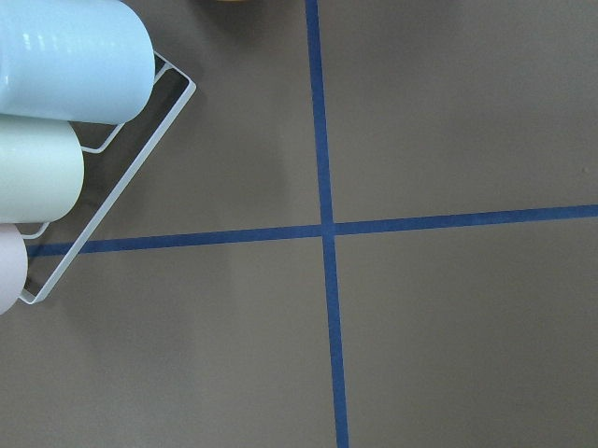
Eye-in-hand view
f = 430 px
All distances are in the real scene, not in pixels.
### How far is pixel (418, 417) from pixel (469, 176)?
19.8 centimeters

### checking depth order, pixel (28, 119) or pixel (171, 303) nearer the camera?
Pixel (28, 119)

### which is deeper pixel (46, 163) or pixel (245, 419)
Pixel (245, 419)

### Using depth, how far is pixel (46, 163) from pixel (245, 419)?
24.5 centimeters

### Can you tell how far pixel (469, 176) is from the camera?
34.5 centimeters

### distance camera pixel (580, 181)
34.1 centimeters

### How far is pixel (418, 417) from me, looking through this camera?
35.1 centimeters

